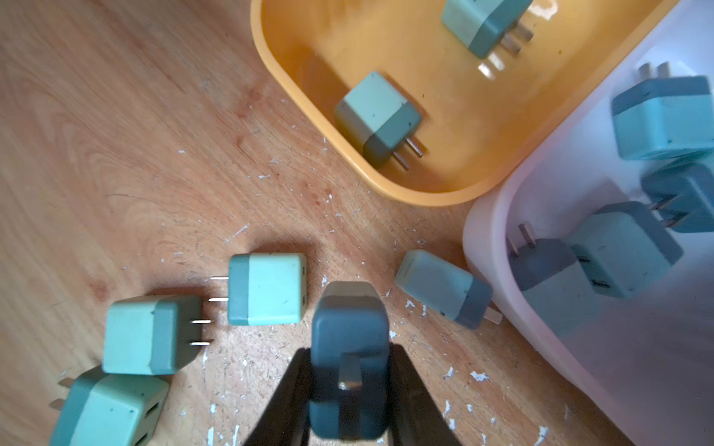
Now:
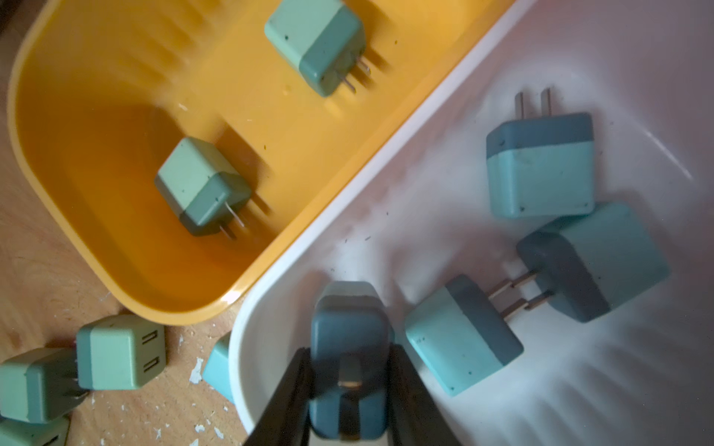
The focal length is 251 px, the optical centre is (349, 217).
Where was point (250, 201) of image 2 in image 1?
[408, 142]
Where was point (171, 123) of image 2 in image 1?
[326, 67]
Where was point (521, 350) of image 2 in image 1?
[681, 253]
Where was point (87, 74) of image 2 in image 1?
out of view
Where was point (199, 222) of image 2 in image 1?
[389, 145]
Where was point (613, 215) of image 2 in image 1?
out of view
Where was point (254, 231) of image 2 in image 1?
[412, 169]
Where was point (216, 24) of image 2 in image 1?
out of view
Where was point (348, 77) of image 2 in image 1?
[497, 47]
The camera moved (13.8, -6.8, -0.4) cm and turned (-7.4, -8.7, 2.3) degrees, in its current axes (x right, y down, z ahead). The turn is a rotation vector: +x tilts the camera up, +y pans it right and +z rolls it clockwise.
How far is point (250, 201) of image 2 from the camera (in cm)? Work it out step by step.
Same point in image 1: (408, 142)
Lens distortion: small
With the camera's turn undone = (408, 142) rotated by (7.4, 8.7, -2.3) degrees = (450, 97)
Shift in x = 450 - 250 = 200 px
Pixels from centre = 450 - 349 = 101 px
Depth = (focal length * move right - pixels from centre * move ahead) / shift = (251 * 13.8 - 101 * (-0.4)) / 200 = (3463.8 - (-40.4)) / 200 = 3504.2 / 200 = 17.5 cm
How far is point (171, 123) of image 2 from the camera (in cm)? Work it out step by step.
Same point in image 1: (326, 67)
Lens distortion: small, but non-square pixels can throw off triangulation
Depth by eye ~ 18.5 cm
